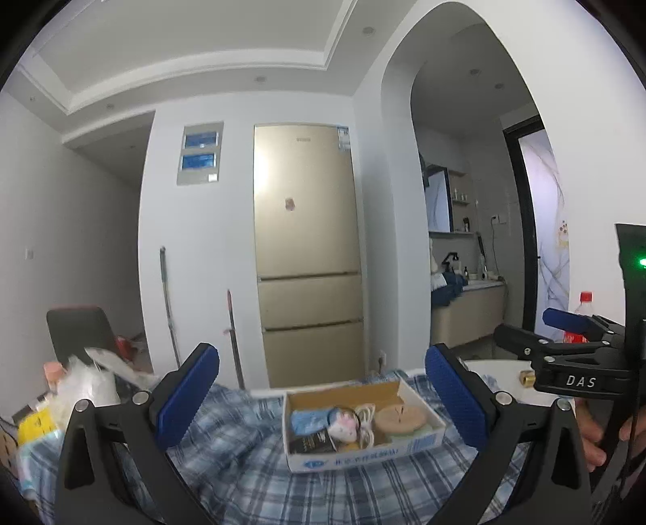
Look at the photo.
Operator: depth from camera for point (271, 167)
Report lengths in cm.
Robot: 115.9 cm.
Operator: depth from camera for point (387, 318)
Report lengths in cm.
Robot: 156.3 cm.
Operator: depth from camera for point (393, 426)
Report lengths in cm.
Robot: 30.4 cm.
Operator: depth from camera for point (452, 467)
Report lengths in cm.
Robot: 23.4 cm.
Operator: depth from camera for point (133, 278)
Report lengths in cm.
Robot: 296.7 cm.
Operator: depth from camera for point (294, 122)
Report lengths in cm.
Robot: 168.9 cm.
